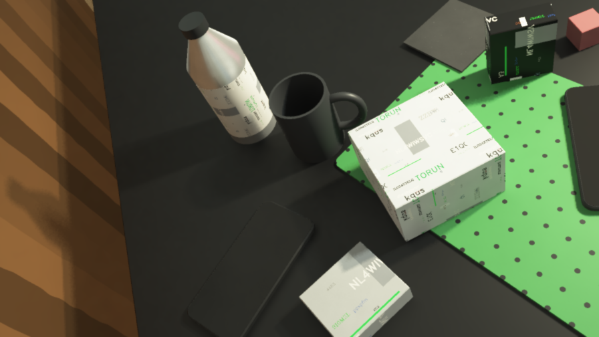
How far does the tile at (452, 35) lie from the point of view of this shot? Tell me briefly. The depth is 68.7 cm.
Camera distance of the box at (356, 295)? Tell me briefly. I'd estimate 51.3 cm.
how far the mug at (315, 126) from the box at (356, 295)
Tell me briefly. roughly 19.2 cm
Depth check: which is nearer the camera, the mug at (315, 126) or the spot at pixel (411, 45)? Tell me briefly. Should be the mug at (315, 126).
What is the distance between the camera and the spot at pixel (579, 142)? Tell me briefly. 54.5 cm or so.
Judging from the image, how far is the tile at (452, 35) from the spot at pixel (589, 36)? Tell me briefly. My estimate is 15.7 cm.
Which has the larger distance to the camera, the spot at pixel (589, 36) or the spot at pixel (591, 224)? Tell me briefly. Probably the spot at pixel (589, 36).
